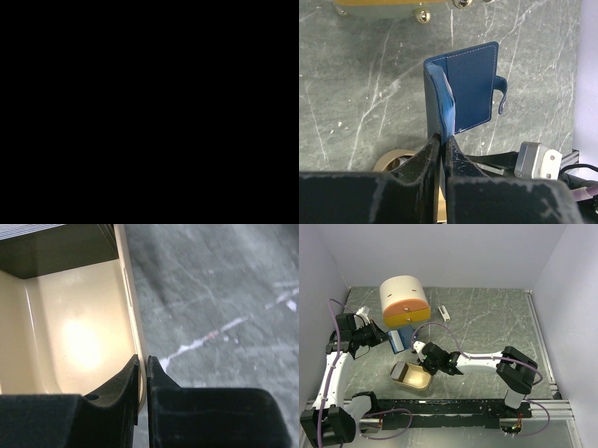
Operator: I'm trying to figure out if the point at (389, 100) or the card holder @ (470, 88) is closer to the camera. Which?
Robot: card holder @ (470, 88)
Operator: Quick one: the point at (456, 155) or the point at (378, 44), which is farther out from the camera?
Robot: point at (378, 44)
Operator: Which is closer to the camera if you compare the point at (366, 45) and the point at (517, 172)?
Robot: point at (517, 172)
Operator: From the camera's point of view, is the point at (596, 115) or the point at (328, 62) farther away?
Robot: point at (596, 115)
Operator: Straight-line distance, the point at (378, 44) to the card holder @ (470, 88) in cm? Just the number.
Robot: 16.1
